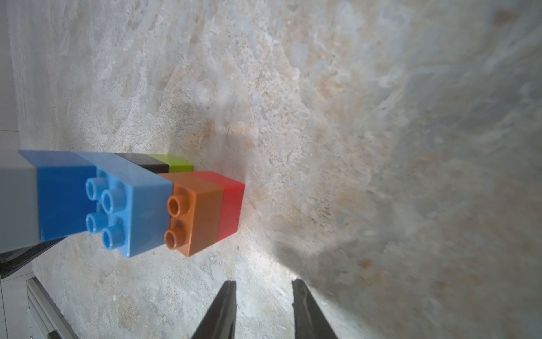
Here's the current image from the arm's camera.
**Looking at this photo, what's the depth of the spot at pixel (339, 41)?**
The camera is 8.8 centimeters from the spot at pixel (339, 41).

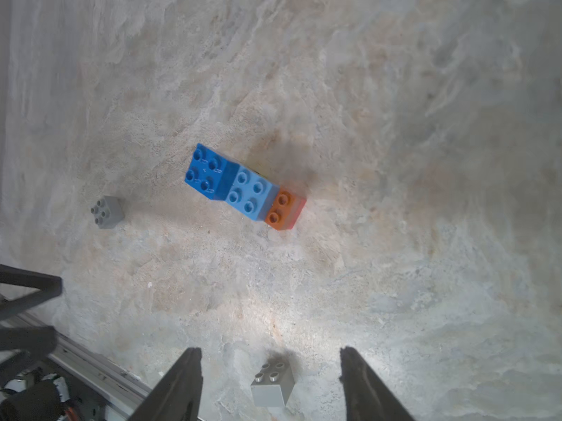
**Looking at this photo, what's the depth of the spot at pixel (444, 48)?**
The camera is 20.6 centimeters from the spot at pixel (444, 48).

